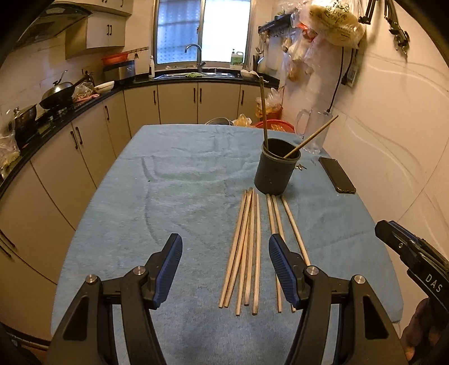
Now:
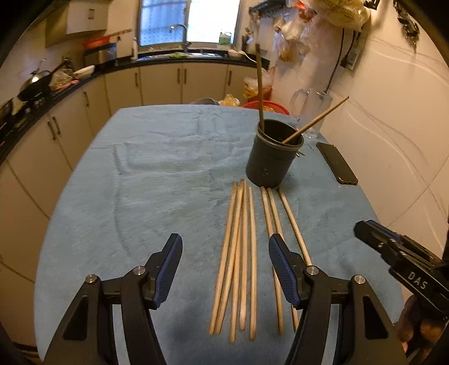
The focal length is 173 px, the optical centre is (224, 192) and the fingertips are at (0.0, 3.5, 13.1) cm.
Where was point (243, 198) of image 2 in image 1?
[251, 202]
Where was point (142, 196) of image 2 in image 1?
[168, 198]
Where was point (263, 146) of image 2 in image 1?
[267, 161]
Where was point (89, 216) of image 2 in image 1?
[122, 212]
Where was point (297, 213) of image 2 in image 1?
[297, 216]
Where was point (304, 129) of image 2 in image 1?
[302, 145]
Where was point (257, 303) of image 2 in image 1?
[260, 284]
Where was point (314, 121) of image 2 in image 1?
[310, 138]
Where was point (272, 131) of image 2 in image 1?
[275, 148]
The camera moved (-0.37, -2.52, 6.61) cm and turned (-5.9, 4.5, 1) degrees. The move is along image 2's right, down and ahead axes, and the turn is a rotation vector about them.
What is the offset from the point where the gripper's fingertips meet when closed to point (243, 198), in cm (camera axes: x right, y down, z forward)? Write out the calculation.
In image 1: (251, 202)
Lens distortion: small
With the camera's turn undone = (251, 202) rotated by (5.9, -4.5, -1) degrees = (237, 184)
Shift in y = 184 - 198 = -14 px
Pixels from centre = 184 - 192 = -8 px
Depth = (focal length * move down - pixels from centre * move ahead) / shift = (173 * (-2.52) - (-8) * 6.61) / (-14) = (-435.96 - (-52.88)) / (-14) = -383.08 / (-14) = 27.4 cm
Right of the camera = (x - centre x) * depth / focal length = (243 - 224) * 27.4 / 173 = 3.0 cm
Down from the camera = (y - centre y) * depth / focal length = (198 - 192) * 27.4 / 173 = 1.0 cm
Offset = (right, down, depth) - fingertips = (3.0, 1.0, 27.4) - (0.0, 3.5, 13.1) = (3.0, -2.5, 14.3) cm
Between the fingers? no
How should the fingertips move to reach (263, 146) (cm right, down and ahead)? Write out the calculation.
In image 1: (267, 161)
Lens distortion: small
With the camera's turn undone = (267, 161) rotated by (5.9, -4.5, -1) degrees = (253, 142)
Shift in x = 253 - 263 = -10 px
Pixels from centre = 253 - 224 = 29 px
Depth = (focal length * move right - pixels from centre * move ahead) / shift = (173 * (-0.37) - 29 * 6.61) / (-10) = (-64.01 - 191.69) / (-10) = -255.7 / (-10) = 25.6 cm
Right of the camera ≈ 6.1 cm
Down from the camera ≈ -7.2 cm
Offset = (right, down, depth) - fingertips = (6.1, -7.2, 25.6) - (0.0, 3.5, 13.1) = (6.1, -10.7, 12.5) cm
Between the fingers? no
